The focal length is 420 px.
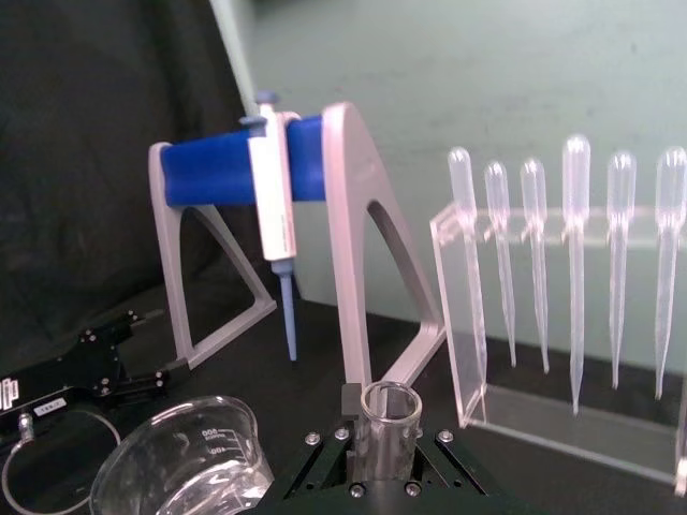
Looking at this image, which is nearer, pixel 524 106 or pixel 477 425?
pixel 477 425

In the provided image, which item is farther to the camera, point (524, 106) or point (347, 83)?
point (347, 83)

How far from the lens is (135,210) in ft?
2.65

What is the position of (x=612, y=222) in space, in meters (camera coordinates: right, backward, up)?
(0.160, -0.249, 0.021)

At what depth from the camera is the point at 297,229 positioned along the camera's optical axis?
3.532 ft

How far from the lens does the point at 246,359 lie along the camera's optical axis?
553 millimetres

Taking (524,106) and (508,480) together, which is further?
(524,106)

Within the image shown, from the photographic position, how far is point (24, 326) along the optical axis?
706 mm

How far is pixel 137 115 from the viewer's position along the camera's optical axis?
781 mm

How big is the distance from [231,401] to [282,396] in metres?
0.20

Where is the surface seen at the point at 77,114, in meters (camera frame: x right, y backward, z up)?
(-0.453, -0.715, 0.246)

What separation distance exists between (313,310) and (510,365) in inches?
11.81

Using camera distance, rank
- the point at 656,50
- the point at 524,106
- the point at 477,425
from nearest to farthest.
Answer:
1. the point at 477,425
2. the point at 656,50
3. the point at 524,106

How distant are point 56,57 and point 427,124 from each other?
0.62m

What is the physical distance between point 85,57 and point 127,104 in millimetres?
93

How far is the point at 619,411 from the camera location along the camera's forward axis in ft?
1.14

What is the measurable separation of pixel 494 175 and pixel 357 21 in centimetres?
57.7

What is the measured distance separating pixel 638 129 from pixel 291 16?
61.6 cm

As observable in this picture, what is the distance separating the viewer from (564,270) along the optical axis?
0.71 metres

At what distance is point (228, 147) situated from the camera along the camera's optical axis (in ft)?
1.38

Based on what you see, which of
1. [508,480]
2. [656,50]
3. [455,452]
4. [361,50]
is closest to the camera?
[455,452]

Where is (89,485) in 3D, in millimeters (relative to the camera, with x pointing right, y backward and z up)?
(-247, -408, -222)

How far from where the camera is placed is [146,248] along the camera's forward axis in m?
0.84
